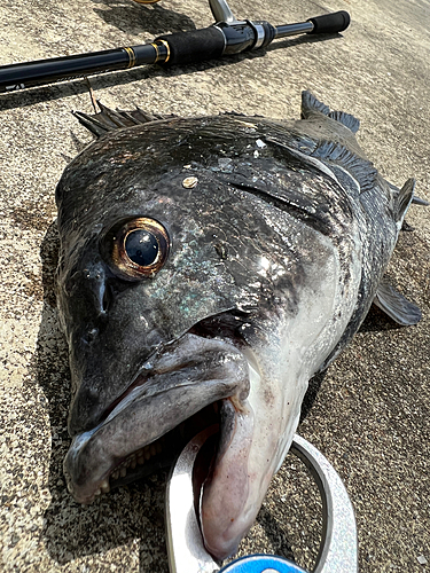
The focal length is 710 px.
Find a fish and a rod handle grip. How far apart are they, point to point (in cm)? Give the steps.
Fish: at (215, 291), depth ≈ 34.9 cm
Rod handle grip: at (194, 45), depth ≈ 77.5 cm
Offset across the image ≈ 26.9 cm
Depth offset = 77.5 - 34.9 = 42.6 cm
Total distance = √(offset across the image² + depth offset²) = √(26.9² + 42.6²) = 50.4 cm
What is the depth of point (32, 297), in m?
0.473
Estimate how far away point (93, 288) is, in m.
0.353
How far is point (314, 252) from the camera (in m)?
0.387
